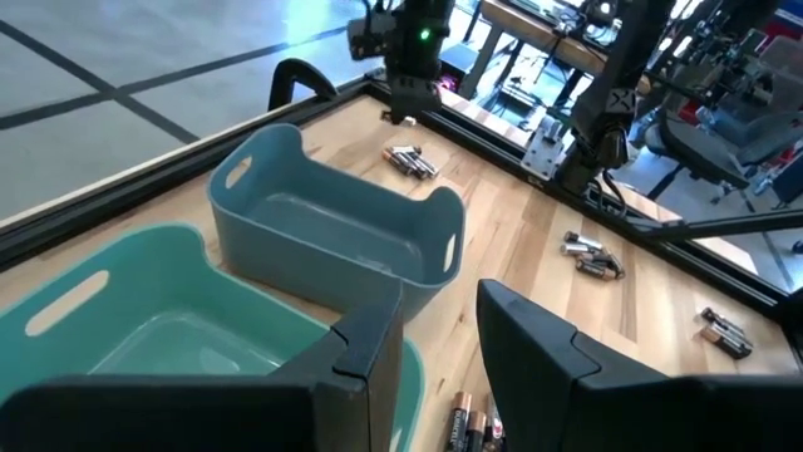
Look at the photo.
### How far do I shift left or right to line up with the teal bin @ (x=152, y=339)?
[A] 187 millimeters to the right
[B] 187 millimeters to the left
[B] 187 millimeters to the left

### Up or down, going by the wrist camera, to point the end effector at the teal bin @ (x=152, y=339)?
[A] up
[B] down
[B] down

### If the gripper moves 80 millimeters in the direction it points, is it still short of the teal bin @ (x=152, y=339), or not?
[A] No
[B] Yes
[B] Yes

